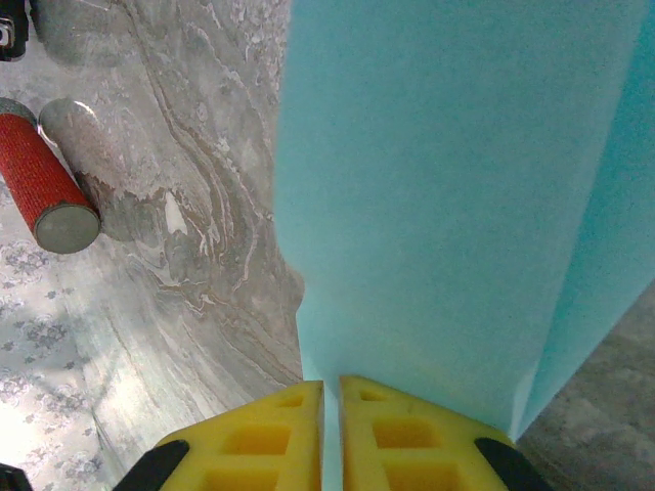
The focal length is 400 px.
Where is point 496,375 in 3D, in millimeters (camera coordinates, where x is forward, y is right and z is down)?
(63, 27, 21)

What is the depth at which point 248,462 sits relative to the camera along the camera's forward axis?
0.192 ft

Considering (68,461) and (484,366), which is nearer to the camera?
(484,366)

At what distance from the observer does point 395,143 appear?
0.07m

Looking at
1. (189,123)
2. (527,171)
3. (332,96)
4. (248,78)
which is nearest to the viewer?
(527,171)

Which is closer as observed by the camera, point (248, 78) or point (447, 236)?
point (447, 236)

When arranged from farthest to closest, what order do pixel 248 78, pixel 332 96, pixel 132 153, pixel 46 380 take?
pixel 46 380 → pixel 132 153 → pixel 248 78 → pixel 332 96

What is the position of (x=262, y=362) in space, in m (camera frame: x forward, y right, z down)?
(0.131, -0.022, 0.038)

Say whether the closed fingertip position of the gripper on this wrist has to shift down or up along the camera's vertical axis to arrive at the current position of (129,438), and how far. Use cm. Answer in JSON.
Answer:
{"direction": "down", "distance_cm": 15.8}

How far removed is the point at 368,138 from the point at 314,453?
0.06 meters

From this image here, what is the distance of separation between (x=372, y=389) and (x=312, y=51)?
70 millimetres

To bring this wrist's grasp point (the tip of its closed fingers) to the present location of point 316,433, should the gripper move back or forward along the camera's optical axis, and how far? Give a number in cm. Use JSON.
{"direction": "back", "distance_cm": 2.3}

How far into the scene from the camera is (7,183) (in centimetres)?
29.1

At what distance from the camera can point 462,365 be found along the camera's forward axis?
6.8 centimetres

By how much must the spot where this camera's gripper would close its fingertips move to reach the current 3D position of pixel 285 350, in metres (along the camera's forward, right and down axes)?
(0.024, -0.014, -0.005)

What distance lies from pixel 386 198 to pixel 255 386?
95 millimetres

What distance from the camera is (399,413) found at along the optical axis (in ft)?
0.23

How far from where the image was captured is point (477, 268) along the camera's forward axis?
62 mm

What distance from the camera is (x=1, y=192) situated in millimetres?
553

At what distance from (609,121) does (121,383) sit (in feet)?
1.34

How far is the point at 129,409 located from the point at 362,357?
0.35 metres

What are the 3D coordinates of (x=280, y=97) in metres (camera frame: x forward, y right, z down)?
(0.092, -0.011, -0.034)

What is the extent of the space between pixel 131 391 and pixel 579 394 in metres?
0.35

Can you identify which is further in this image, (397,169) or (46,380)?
(46,380)

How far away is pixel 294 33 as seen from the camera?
8.3cm

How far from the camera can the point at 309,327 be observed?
10.2 centimetres

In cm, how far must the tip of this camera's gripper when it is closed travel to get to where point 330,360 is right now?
0.8
